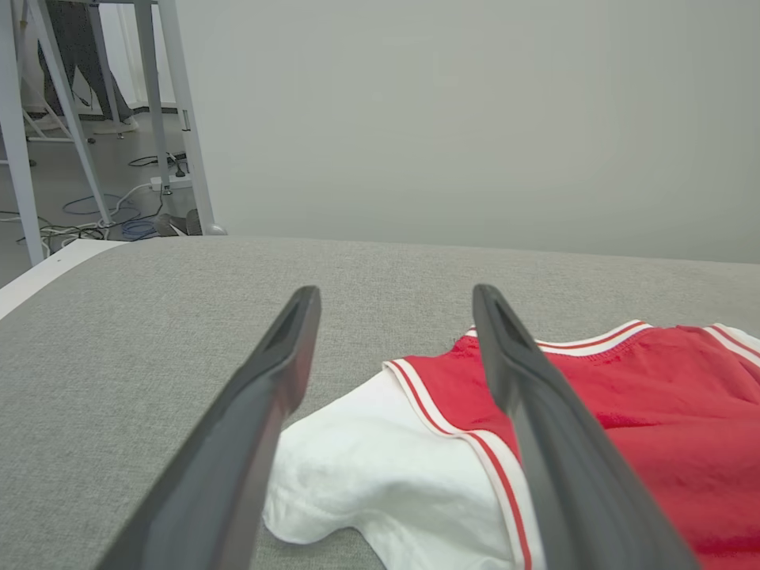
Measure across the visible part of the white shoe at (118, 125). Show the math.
True span ≈ 26.4 cm
Edge pixels: (94, 129), (137, 123)
Apparent span = √((137 − 94)² + (129 − 123)²) = 43 px
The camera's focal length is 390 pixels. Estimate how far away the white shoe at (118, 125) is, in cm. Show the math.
Depth = focal length × true span / apparent span = 390 × 26.4 / 43 = 239.4 cm
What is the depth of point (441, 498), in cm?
18.5
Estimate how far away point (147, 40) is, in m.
1.242
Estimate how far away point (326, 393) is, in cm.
26.1
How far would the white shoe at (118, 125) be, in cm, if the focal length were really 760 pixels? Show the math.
Depth = focal length × true span / apparent span = 760 × 26.4 / 43 = 466.6 cm
